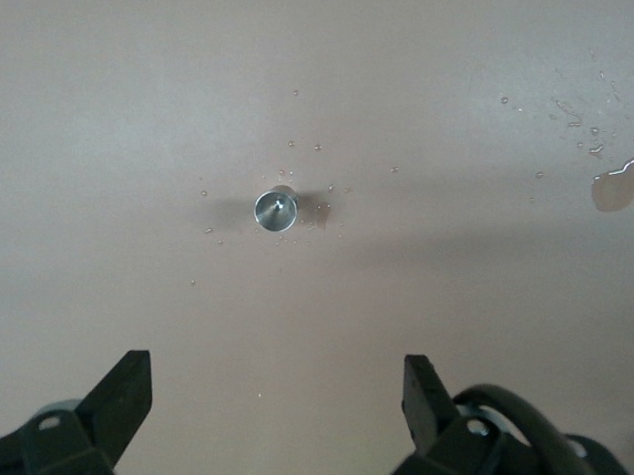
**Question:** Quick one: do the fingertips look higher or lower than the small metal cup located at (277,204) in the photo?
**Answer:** lower

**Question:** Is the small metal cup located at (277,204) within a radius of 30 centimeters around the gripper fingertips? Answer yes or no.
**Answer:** no

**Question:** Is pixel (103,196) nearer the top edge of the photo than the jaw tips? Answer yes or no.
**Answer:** yes

